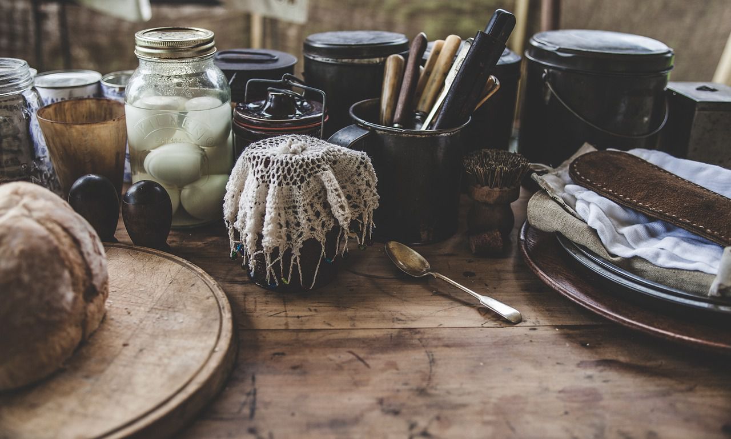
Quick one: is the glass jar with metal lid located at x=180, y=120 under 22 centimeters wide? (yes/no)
Yes
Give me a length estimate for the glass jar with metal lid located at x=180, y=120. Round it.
Roughly 17 centimeters
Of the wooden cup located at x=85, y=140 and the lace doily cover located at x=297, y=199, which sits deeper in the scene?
The wooden cup
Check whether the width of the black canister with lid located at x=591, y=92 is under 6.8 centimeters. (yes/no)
No
